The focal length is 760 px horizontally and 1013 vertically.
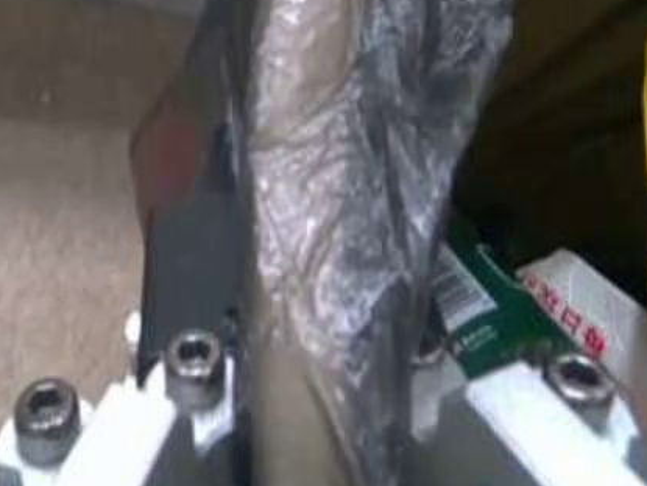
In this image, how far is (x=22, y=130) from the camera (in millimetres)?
566

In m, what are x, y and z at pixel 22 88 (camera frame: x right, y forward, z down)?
(-0.242, 0.580, -0.093)

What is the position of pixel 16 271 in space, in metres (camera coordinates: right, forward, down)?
(-0.219, 0.521, 0.017)

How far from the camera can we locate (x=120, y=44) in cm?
61.3

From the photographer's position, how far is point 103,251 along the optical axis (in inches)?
21.39

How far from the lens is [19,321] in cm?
50.8

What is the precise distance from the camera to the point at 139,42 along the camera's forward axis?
2.023 feet

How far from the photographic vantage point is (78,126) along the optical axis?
577 mm

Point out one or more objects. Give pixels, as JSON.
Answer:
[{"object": "white-and-green packet", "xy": [538, 302]}]

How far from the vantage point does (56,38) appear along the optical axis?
60.5cm

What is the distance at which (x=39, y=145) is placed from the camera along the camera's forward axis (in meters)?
0.564
